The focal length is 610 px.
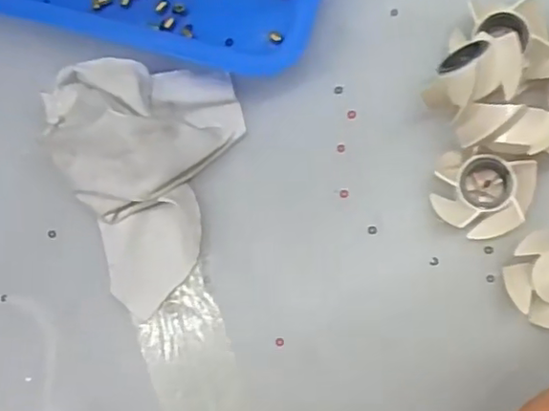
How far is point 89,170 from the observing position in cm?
28.7

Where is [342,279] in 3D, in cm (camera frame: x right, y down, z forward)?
(3.3, 3.6, 28.8)

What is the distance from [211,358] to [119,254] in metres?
0.069

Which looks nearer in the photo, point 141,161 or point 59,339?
point 141,161

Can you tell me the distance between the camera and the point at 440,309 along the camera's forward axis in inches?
10.93

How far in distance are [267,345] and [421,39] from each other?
0.540ft

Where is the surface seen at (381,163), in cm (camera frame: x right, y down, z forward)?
(5.2, -1.9, 29.1)

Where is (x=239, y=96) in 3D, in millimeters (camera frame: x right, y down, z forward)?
(-17, -53, 304)

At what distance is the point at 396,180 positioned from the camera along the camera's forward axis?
289mm

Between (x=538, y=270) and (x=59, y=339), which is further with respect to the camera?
(x=59, y=339)

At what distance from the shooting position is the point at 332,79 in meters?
0.299

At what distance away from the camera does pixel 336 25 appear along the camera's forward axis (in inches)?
11.87

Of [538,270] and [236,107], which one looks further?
[236,107]

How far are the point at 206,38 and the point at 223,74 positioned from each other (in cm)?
2.0

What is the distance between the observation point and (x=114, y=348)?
0.297 m

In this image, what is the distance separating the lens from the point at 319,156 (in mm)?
297

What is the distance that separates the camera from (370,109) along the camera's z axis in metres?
0.295

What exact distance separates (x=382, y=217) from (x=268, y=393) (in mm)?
100

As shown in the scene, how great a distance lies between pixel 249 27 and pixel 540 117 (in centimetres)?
14.5

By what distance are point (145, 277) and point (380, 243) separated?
11.5cm

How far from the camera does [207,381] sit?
288mm
